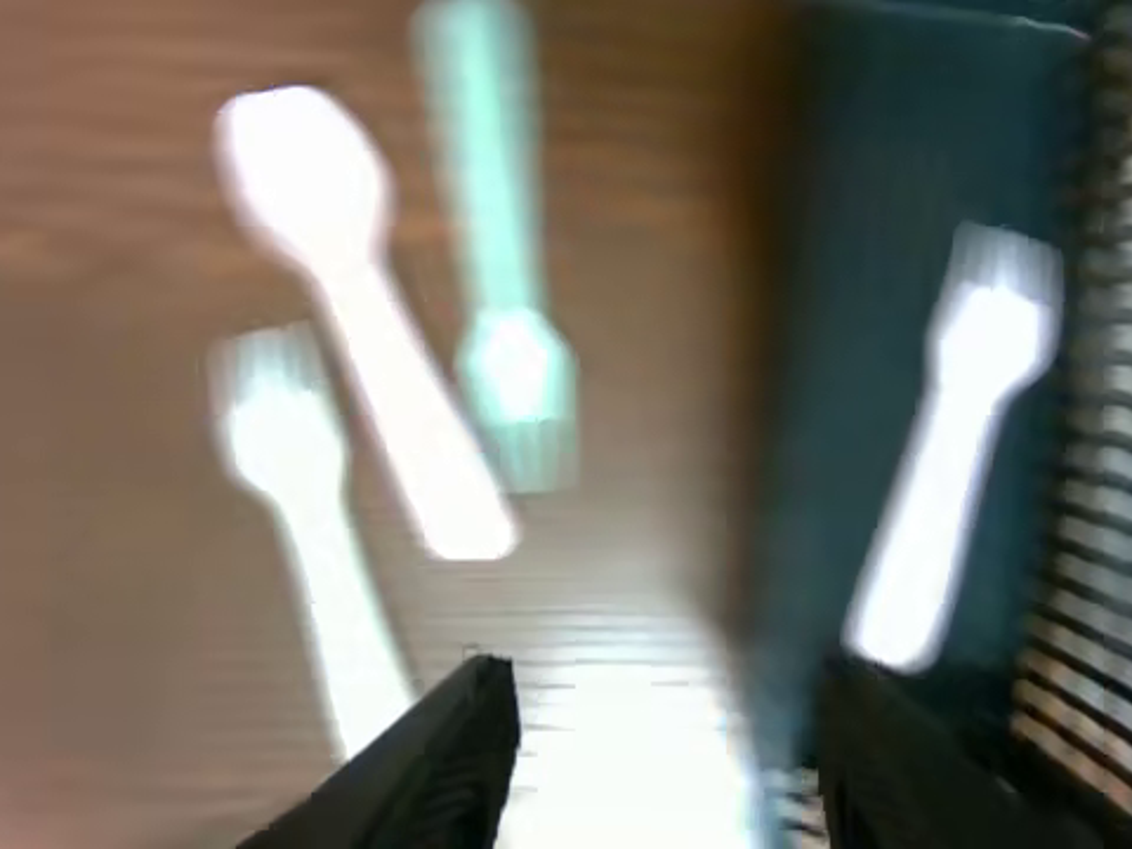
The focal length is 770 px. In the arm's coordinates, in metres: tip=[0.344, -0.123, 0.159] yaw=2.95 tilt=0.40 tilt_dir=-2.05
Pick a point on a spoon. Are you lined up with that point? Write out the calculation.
Spoon: at (345, 307)
Spot straight below the gripper: (592, 487)
Gap right in the picture: about -0.081 m
Gap up in the picture: about 0.061 m
Picture right, in the arm's axes = (cos(yaw), sin(yaw)) = (cos(2.95), sin(2.95)) = (-0.982, 0.190)
Picture up, in the arm's axes = (-sin(yaw), cos(yaw)) = (-0.190, -0.982)
Move = gap right * picture right + gap up * picture up = -0.081 * (-0.982, 0.190) + 0.061 * (-0.190, -0.982) = (0.068, -0.075) m
New position = tip + move = (0.344, -0.123) + (0.068, -0.075) = (0.412, -0.198) m
Length of the move = sqrt(0.068^2 + (-0.075)^2) = 0.101 m
Lined up (within 0.02 m)? 0.101 >= 0.02, so no
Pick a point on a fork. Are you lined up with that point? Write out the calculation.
Fork: at (312, 543)
Spot straight below the gripper: (592, 487)
Gap right in the picture: about -0.094 m
Gap up in the picture: about -0.018 m
Picture right, in the arm's axes = (cos(yaw), sin(yaw)) = (cos(2.95), sin(2.95)) = (-0.982, 0.190)
Picture up, in the arm's axes = (-sin(yaw), cos(yaw)) = (-0.190, -0.982)
Move = gap right * picture right + gap up * picture up = -0.094 * (-0.982, 0.190) + (-0.018) * (-0.190, -0.982) = (0.096, 0.000) m
New position = tip + move = (0.344, -0.123) + (0.096, 0.000) = (0.440, -0.123) m
Length of the move = sqrt(0.096^2 + 0.000^2) = 0.096 m
Lined up (within 0.02 m)? 0.096 >= 0.02, so no
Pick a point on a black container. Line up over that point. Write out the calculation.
Black container: at (864, 307)
Spot straight below the gripper: (592, 487)
Gap right in the picture: about 0.095 m
Gap up in the picture: about 0.063 m
Picture right, in the arm's axes = (cos(yaw), sin(yaw)) = (cos(2.95), sin(2.95)) = (-0.982, 0.190)
Picture up, in the arm's axes = (-sin(yaw), cos(yaw)) = (-0.190, -0.982)
Move = gap right * picture right + gap up * picture up = 0.095 * (-0.982, 0.190) + 0.063 * (-0.190, -0.982) = (-0.105, -0.044) m
New position = tip + move = (0.344, -0.123) + (-0.105, -0.044) = (0.239, -0.167) m
Length of the move = sqrt((-0.105)^2 + (-0.044)^2) = 0.114 m
Lined up before the move (within 0.02 m)? 0.114 >= 0.02, so no
